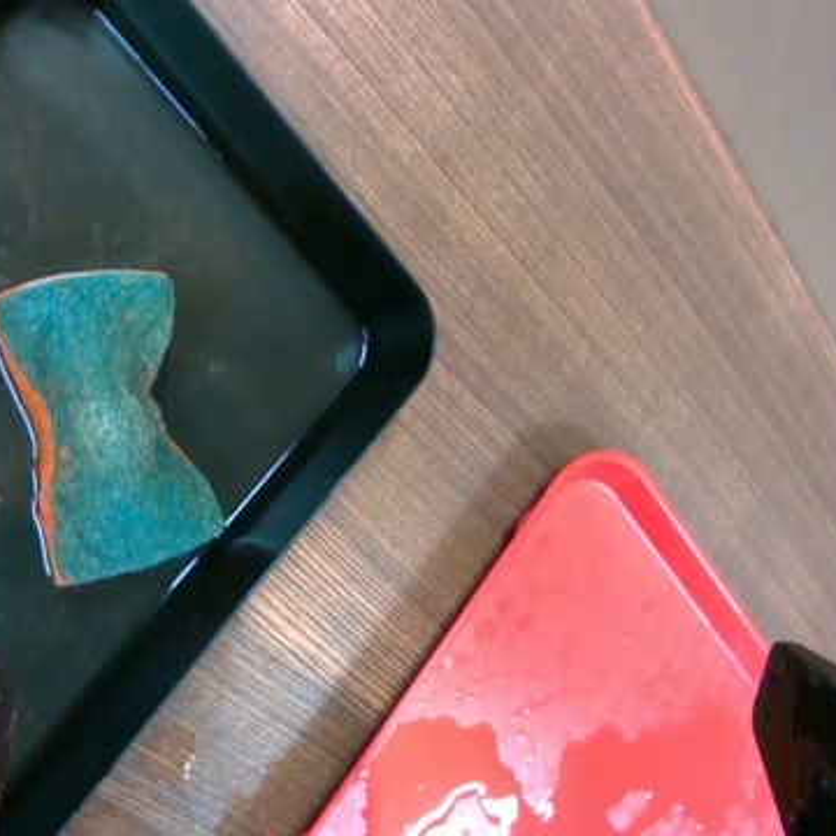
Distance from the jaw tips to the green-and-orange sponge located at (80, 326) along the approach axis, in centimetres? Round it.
Approximately 14 centimetres.
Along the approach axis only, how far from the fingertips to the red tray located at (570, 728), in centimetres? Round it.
The red tray located at (570, 728): 19 centimetres.
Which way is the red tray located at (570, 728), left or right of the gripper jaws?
Right!
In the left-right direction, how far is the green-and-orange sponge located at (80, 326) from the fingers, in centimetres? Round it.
For the green-and-orange sponge located at (80, 326): 9 centimetres to the left.
